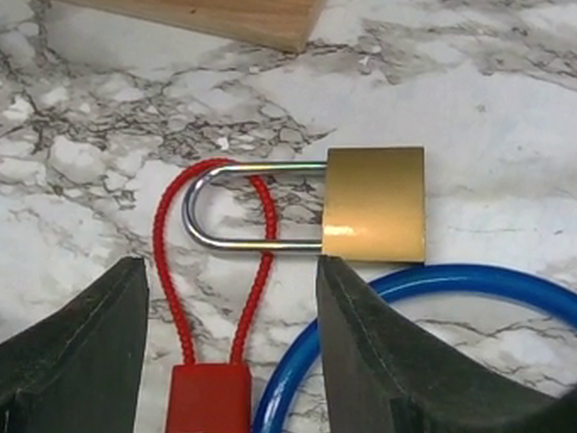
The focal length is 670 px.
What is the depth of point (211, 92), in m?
0.367
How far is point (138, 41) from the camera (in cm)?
39.6
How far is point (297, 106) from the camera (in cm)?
35.0
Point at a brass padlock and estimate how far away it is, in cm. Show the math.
Location: (375, 184)
Opposite edges: (303, 162), (303, 252)
Span in pixels = 252 - 162 = 90 px
Real span: about 4.4 cm
Depth = focal length * real span / span in pixels = 670 * 4.4 / 90 = 32.8 cm
